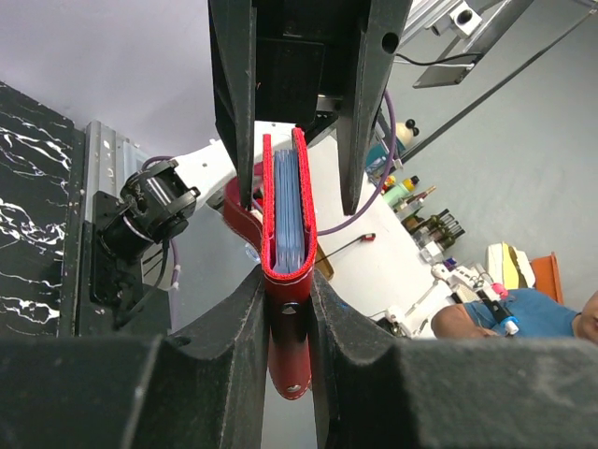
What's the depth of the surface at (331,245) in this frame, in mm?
Approximately 2719 millimeters.

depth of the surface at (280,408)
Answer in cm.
Estimated at 58.6 centimeters.

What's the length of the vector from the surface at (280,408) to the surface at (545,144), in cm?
The distance is about 273.7 centimeters.

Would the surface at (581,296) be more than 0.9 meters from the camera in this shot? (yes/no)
yes

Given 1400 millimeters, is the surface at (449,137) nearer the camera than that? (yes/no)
no

